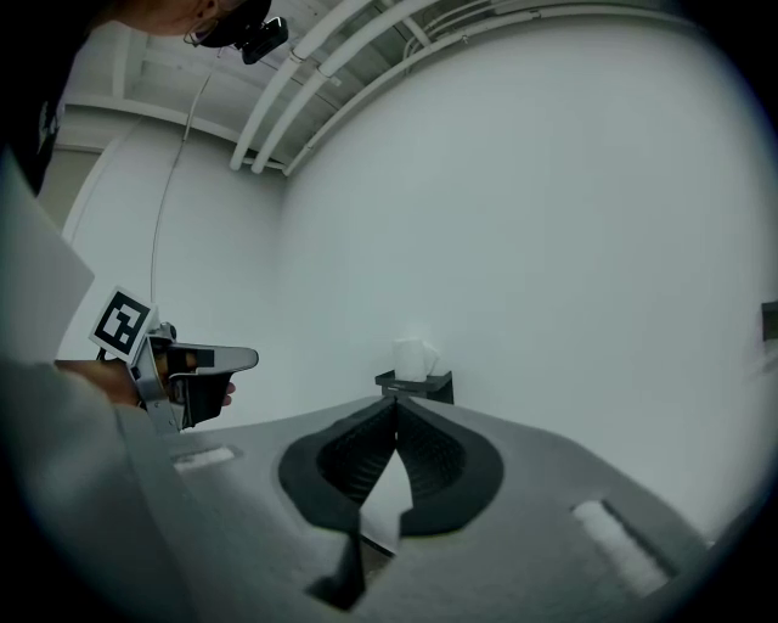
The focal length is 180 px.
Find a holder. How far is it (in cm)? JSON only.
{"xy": [413, 385], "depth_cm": 40.7}
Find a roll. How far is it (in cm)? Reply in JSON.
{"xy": [413, 357], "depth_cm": 44.4}
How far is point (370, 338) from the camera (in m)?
0.617
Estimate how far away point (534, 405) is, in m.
0.327
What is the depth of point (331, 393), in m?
0.724
